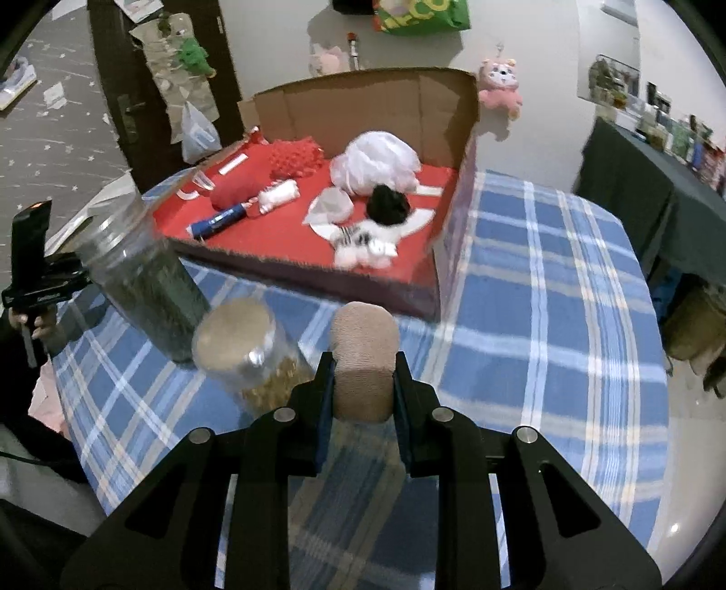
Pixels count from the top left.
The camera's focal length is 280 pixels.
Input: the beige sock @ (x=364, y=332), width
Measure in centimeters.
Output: I'd say 2.2 cm.
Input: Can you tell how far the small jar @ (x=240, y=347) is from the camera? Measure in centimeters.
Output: 9.7 cm or so.
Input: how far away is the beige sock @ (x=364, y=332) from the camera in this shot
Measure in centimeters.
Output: Estimated at 11.0 cm.
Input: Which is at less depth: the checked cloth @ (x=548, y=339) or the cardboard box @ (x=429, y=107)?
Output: That would be the checked cloth.
